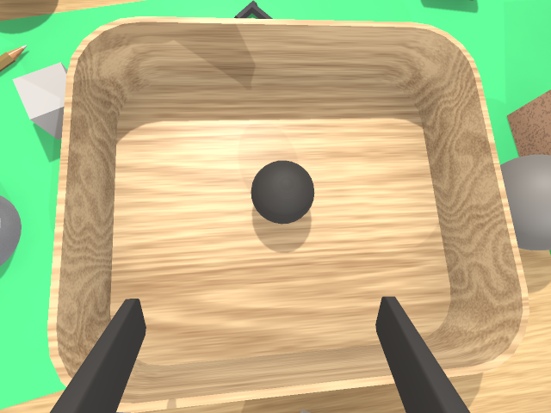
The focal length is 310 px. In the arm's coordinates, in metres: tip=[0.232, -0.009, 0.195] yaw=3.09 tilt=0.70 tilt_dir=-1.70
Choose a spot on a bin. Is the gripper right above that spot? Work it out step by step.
Bin: at (245, 275)
Spot straight below the gripper: (252, 291)
Gap right in the picture ≈ -0.004 m
Gap up in the picture ≈ 0.011 m
Picture right, in the arm's axes = (cos(yaw), sin(yaw)) = (cos(3.09), sin(3.09)) = (-0.999, 0.052)
Picture up, in the arm's axes = (-sin(yaw), cos(yaw)) = (-0.052, -0.999)
Move = gap right × picture right + gap up × picture up = -0.004 × (-0.999, 0.052) + 0.011 × (-0.052, -0.999) = (0.003, -0.011) m
New position = tip + move = (0.232, -0.009) + (0.003, -0.011) = (0.235, -0.020) m
Distance to move = √(0.003² + (-0.011)²) = 0.011 m
Lined up (within 0.02 m)? 0.011 < 0.02, so yes
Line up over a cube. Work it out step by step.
Cube: at (45, 97)
Spot straight below the gripper: (252, 291)
Gap right in the picture ≈ -0.135 m
Gap up in the picture ≈ 0.124 m
Picture right, in the arm's axes = (cos(yaw), sin(yaw)) = (cos(3.09), sin(3.09)) = (-0.999, 0.052)
Picture up, in the arm's axes = (-sin(yaw), cos(yaw)) = (-0.052, -0.999)
Move = gap right × picture right + gap up × picture up = -0.135 × (-0.999, 0.052) + 0.124 × (-0.052, -0.999) = (0.128, -0.131) m
New position = tip + move = (0.232, -0.009) + (0.128, -0.131) = (0.360, -0.140) m
Distance to move = √(0.128² + (-0.131)²) = 0.183 m
Lined up already (within 0.02 m)? 0.183 ≥ 0.02, so no
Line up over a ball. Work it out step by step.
Ball: at (282, 192)
Spot straight below the gripper: (252, 291)
Gap right in the picture ≈ 0.018 m
Gap up in the picture ≈ 0.060 m
Picture right, in the arm's axes = (cos(yaw), sin(yaw)) = (cos(3.09), sin(3.09)) = (-0.999, 0.052)
Picture up, in the arm's axes = (-sin(yaw), cos(yaw)) = (-0.052, -0.999)
Move = gap right × picture right + gap up × picture up = 0.018 × (-0.999, 0.052) + 0.060 × (-0.052, -0.999) = (-0.021, -0.059) m
New position = tip + move = (0.232, -0.009) + (-0.021, -0.059) = (0.211, -0.068) m
Distance to move = √((-0.021)² + (-0.059)²) = 0.063 m
Lined up already (within 0.02 m)? 0.063 ≥ 0.02, so no
